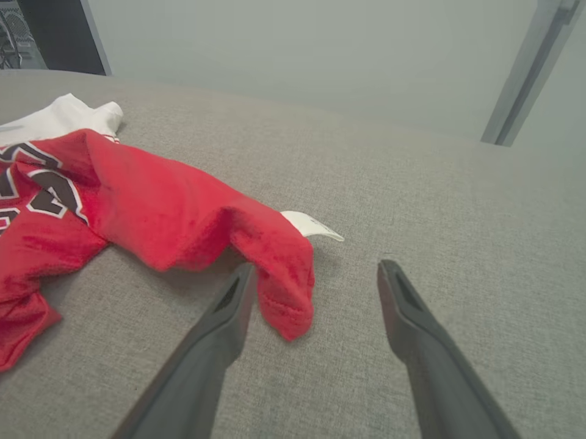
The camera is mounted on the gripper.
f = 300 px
point [492, 111] camera distance = 59.5 centimetres
point [318, 75] camera distance = 68.2 centimetres
point [212, 78] camera distance = 78.1 centimetres
point [544, 323] camera distance = 16.4 centimetres
point [246, 240] camera distance = 14.2 centimetres
